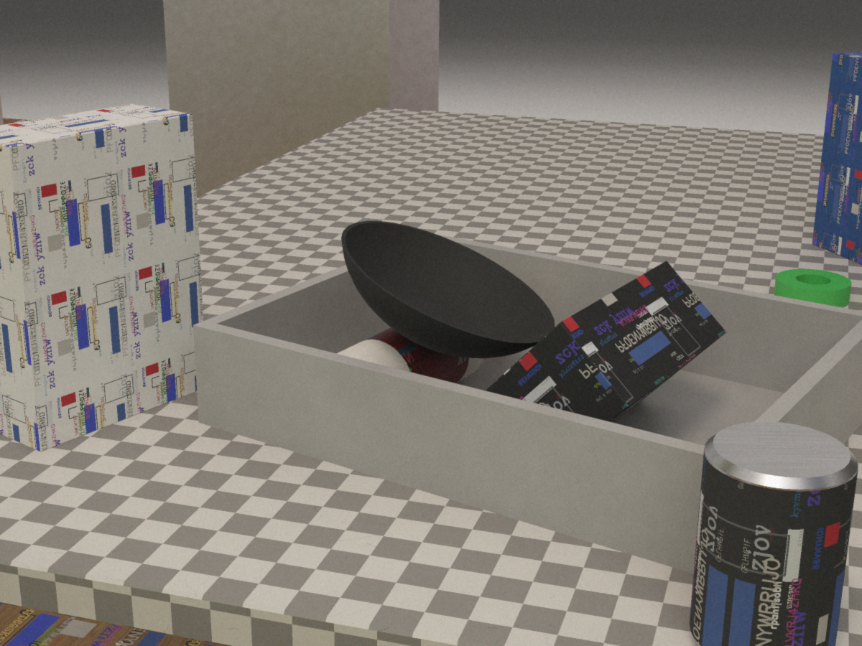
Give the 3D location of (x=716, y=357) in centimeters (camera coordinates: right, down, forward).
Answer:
(22.4, 2.7, 101.1)

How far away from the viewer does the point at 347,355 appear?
34.96 inches

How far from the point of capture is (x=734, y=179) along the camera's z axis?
1691 mm

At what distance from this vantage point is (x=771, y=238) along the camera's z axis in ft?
4.645

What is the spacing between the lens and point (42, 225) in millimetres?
846

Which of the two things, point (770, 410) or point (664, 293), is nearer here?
point (770, 410)

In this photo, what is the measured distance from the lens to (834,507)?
2.011 feet

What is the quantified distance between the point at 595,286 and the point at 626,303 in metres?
0.196

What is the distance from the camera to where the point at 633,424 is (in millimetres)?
929

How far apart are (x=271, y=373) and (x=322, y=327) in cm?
14.6

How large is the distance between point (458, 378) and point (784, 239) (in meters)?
0.589

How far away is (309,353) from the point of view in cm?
85.7

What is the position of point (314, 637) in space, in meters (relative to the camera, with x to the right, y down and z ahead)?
(-0.063, 0.170, 0.696)

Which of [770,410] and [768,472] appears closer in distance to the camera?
[768,472]

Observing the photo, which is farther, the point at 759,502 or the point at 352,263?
the point at 352,263

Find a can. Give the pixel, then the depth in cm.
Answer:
[771,536], 61.4 cm

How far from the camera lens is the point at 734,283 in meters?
1.261

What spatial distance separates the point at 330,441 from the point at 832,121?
0.737m
